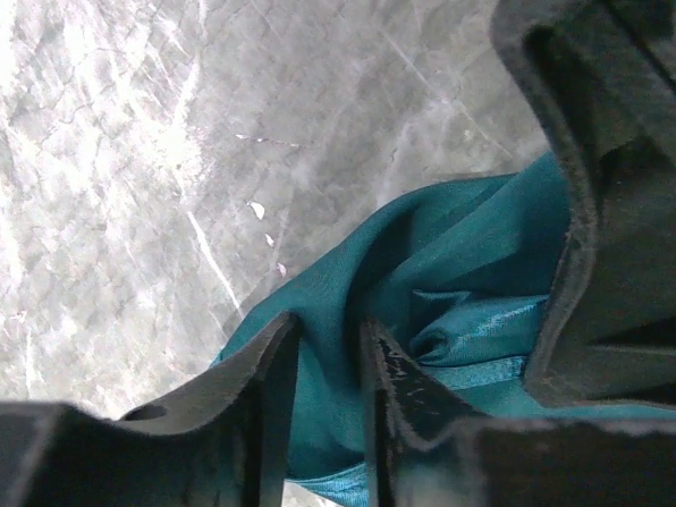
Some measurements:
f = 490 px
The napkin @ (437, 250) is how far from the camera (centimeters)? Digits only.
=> 14.2
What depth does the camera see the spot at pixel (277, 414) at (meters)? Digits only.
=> 0.109
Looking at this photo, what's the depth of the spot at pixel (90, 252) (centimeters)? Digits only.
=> 17.9
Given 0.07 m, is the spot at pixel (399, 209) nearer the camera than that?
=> no
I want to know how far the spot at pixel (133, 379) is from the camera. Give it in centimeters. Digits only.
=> 19.0
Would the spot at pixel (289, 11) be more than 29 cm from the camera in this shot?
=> no
